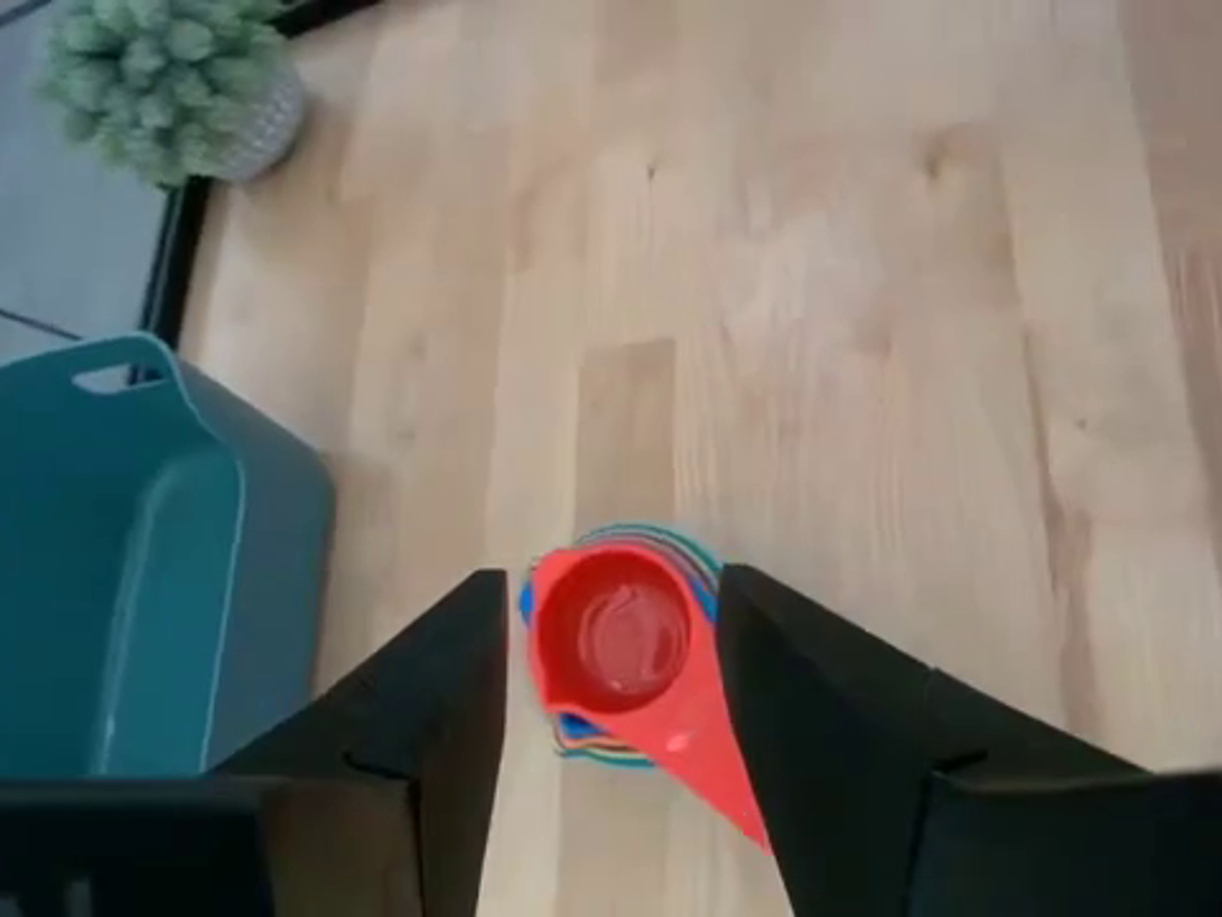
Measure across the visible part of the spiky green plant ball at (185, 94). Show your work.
Real size ≈ 15.0 cm
Edge pixels: (42, 94), (306, 94)
Size in pixels = 306 − 42 = 264 px
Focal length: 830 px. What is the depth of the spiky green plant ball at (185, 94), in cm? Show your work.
Depth = focal length × real size / size in pixels = 830 × 15.0 / 264 = 47.2 cm
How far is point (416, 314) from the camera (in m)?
0.459
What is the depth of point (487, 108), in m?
0.479
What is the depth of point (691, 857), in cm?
31.4
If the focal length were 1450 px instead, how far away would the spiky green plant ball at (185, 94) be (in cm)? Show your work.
Depth = focal length × real size / size in pixels = 1450 × 15.0 / 264 = 82.4 cm
